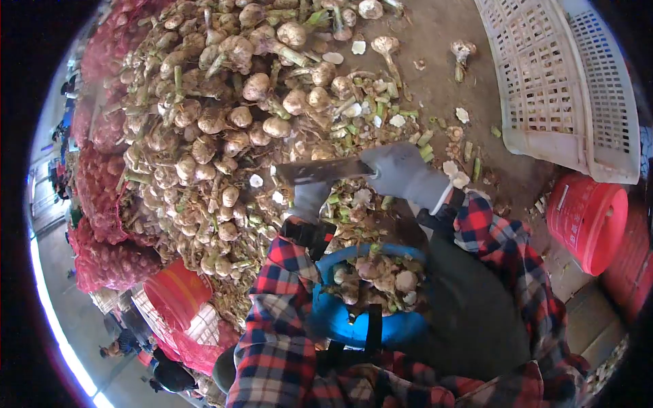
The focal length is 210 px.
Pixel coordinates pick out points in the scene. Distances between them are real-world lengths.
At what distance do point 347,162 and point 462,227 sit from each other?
182 mm

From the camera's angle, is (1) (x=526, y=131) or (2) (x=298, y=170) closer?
(2) (x=298, y=170)

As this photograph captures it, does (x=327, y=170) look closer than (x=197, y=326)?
Yes

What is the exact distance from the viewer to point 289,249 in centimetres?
29.0

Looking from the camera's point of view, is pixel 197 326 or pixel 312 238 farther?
pixel 197 326

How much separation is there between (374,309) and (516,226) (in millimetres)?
350

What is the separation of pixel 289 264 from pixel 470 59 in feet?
1.946

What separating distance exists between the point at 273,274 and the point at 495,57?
0.665m

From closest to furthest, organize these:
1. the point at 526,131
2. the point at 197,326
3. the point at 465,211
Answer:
the point at 465,211 → the point at 526,131 → the point at 197,326

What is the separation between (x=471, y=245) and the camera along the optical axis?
248mm

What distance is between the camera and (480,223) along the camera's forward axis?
0.228 meters

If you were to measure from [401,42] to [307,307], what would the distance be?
582mm

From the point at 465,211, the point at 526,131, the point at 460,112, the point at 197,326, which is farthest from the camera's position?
the point at 197,326

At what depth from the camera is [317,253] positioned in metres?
0.351

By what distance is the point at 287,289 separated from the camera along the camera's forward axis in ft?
0.911

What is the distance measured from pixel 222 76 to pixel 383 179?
1.335 feet

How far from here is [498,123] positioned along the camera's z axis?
378 millimetres

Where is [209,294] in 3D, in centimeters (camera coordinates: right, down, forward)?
(-58.9, 38.6, 70.5)

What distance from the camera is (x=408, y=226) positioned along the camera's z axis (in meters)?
0.495

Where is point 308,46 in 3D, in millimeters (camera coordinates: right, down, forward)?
(-87, -374, 382)

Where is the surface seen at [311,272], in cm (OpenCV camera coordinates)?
(-5.1, 10.0, 29.7)

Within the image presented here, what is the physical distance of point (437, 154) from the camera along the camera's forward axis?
0.430 metres

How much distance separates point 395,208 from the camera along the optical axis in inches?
18.98
